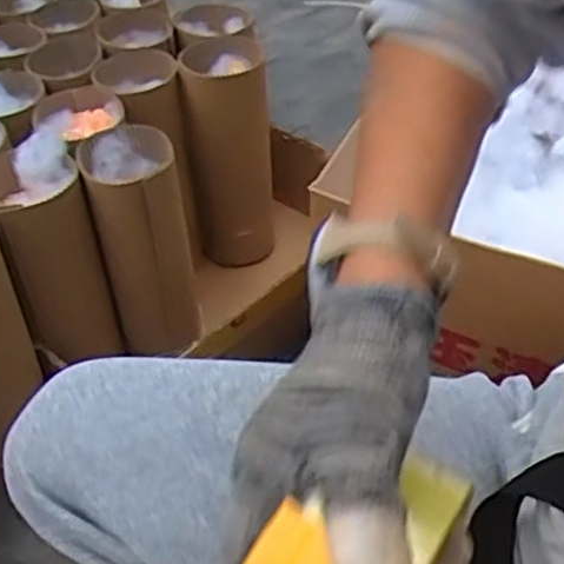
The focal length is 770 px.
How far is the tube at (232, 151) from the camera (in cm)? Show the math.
Opposite edges: (217, 37), (245, 266)
Physical span ≈ 28.2 cm
Span in pixels = √((245 − 217)² + (266 − 37)²) = 231 px
Depth = focal length × physical span ÷ span in pixels = 770 × 28.2 ÷ 231 = 94.0 cm
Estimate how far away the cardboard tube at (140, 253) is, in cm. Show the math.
Opposite edges: (116, 126), (178, 354)
Physical span ≈ 24.5 cm
Span in pixels = √((178 − 116)² + (354 − 126)²) = 236 px
Depth = focal length × physical span ÷ span in pixels = 770 × 24.5 ÷ 236 = 79.9 cm
